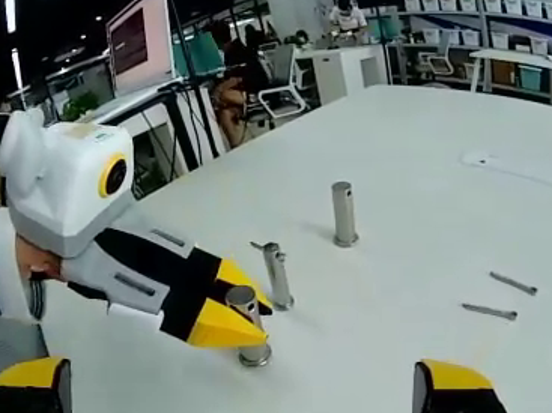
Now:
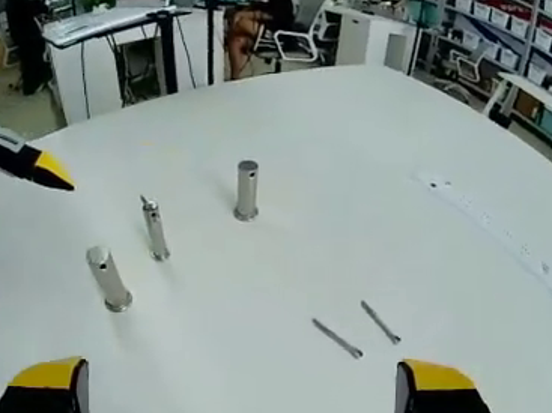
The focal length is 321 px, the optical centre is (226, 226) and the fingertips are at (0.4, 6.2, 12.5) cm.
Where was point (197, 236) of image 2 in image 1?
[313, 273]
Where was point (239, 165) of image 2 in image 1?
[333, 188]
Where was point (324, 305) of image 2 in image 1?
[459, 288]
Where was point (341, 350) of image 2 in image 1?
[497, 319]
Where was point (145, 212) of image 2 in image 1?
[267, 256]
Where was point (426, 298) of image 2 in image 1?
[533, 248]
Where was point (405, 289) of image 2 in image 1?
[513, 248]
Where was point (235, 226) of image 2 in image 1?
[341, 253]
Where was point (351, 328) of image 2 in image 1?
[492, 297]
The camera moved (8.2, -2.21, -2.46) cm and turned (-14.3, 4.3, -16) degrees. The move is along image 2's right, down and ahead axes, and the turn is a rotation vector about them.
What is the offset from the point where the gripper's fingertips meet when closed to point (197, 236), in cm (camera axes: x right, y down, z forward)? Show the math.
In image 1: (313, 273)
Lens distortion: small
Without the rotation = (313, 273) rotated by (14.3, -4.3, 16) degrees = (282, 212)
Parallax in x = 282 - 197 = 85 px
Pixels from centre = 282 - 226 = 56 px
Depth = (focal length * move right - pixels from centre * move ahead) / parallax = (321 * 8.2 - 56 * (-2.46)) / 85 = (2632.2 - (-137.76)) / 85 = 2769.96 / 85 = 32.6 cm
Right of the camera = (x - centre x) * depth / focal length = (197 - 226) * 32.6 / 321 = -2.9 cm
Down from the camera = (y - centre y) * depth / focal length = (236 - 226) * 32.6 / 321 = 1.0 cm
From the fingertips = (right, down, depth) - fingertips = (-2.9, 1.0, 32.6) - (0.4, 6.2, 12.5) = (-3.3, -5.2, 20.1) cm
Is that point where the fingertips would close? no
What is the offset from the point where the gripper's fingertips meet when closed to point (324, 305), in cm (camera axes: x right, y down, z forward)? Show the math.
In image 1: (459, 288)
Lens distortion: too large to triangulate
Depth ~ 26.6 cm
Right of the camera ~ 8.6 cm
Down from the camera ~ 7.0 cm
From the fingertips = (right, down, depth) - fingertips = (8.6, 7.0, 26.6) - (0.4, 6.2, 12.5) = (8.2, 0.8, 14.1) cm
Is that point where the fingertips would close? no
